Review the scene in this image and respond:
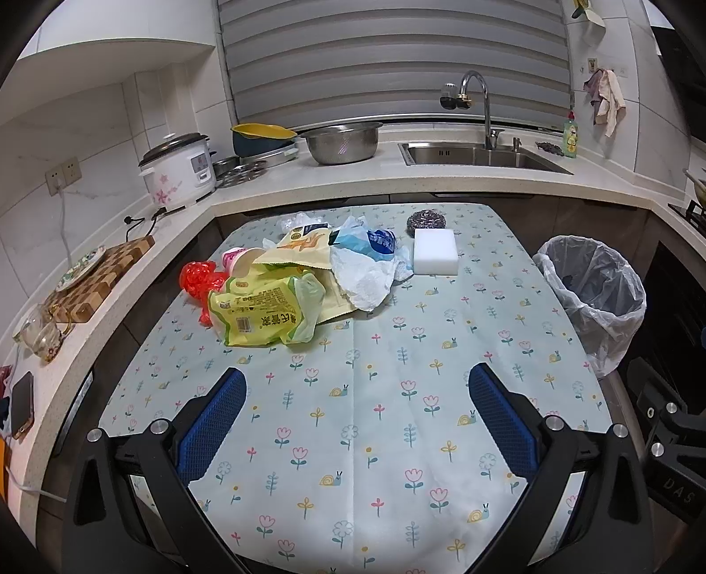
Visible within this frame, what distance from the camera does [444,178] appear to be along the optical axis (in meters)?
0.61

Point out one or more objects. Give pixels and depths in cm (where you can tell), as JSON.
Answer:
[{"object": "cutting board", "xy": [101, 278]}, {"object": "white plastic bag", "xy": [362, 278], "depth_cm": 36.2}, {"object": "red wrapper", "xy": [198, 282], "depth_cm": 41.6}, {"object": "lined trash bin", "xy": [593, 295]}, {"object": "blue packet", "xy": [376, 240], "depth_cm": 41.0}, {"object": "yellow-green snack bag", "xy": [265, 316], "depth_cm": 32.9}]

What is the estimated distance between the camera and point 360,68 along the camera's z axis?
0.90m

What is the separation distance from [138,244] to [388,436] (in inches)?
25.89

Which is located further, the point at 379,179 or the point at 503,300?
the point at 379,179

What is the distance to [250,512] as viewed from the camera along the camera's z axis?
0.17 meters

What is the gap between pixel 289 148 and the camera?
976 mm

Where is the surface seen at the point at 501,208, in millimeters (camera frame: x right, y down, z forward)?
(401, -212, 642)

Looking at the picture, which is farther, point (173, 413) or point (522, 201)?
point (522, 201)

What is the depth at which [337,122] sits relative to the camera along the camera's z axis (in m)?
1.06

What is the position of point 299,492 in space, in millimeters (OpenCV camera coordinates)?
(-49, 185, 192)

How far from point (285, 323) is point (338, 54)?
116.3 centimetres

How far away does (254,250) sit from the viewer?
0.47 meters

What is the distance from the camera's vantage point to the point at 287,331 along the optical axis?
1.103 ft

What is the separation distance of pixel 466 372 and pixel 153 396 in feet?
1.34

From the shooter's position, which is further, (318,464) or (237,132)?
(237,132)

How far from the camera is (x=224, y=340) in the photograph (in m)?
0.36

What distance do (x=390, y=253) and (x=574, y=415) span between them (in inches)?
13.32
